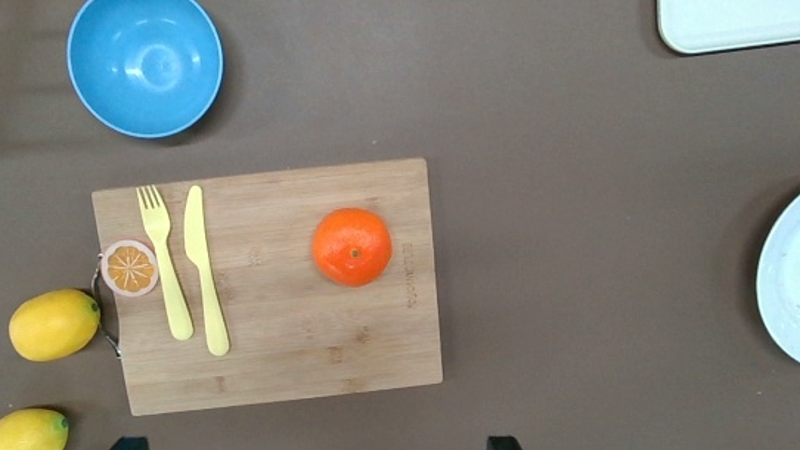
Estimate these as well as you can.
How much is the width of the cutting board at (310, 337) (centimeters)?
about 32.4 cm
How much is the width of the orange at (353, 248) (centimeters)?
about 7.4 cm
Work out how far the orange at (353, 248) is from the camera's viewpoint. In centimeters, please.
about 52.0 cm
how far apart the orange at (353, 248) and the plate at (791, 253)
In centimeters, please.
about 47.7 cm
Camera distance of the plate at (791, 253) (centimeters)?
about 60.7 cm
